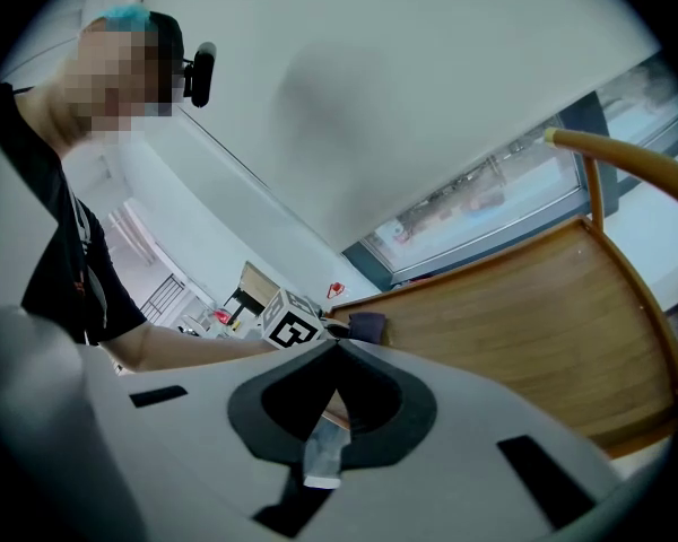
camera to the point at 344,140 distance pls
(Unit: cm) The point at 344,140 sits about 36.5 cm away.
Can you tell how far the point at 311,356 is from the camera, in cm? The point at 311,356 sits about 8.4 cm away.
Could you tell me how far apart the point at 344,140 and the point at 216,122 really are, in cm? Around 55.9 cm.
